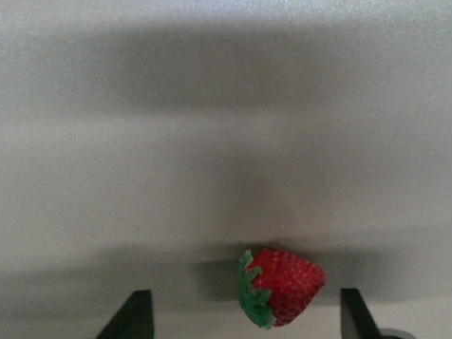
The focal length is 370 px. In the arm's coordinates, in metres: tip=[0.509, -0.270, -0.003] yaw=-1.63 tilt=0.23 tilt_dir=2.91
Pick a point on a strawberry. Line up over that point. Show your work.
Strawberry: pixel (278, 283)
Spot straight below the gripper: (246, 299)
Gap right in the picture ≈ 0.014 m
Gap up in the picture ≈ 0.021 m
Picture right, in the arm's axes = (cos(yaw), sin(yaw)) = (cos(-1.63), sin(-1.63)) = (-0.059, -0.998)
Picture up, in the arm's axes = (-sin(yaw), cos(yaw)) = (0.998, -0.059)
Move = gap right · picture right + gap up · picture up = 0.014 · (-0.059, -0.998) + 0.021 · (0.998, -0.059) = (0.020, -0.015) m
Goal = tip + move = (0.509, -0.270) + (0.020, -0.015) = (0.529, -0.285) m
Distance to move = √(0.020² + (-0.015)²) = 0.025 m
Lined up to begin with (within 0.02 m)? 0.025 ≥ 0.02, so no
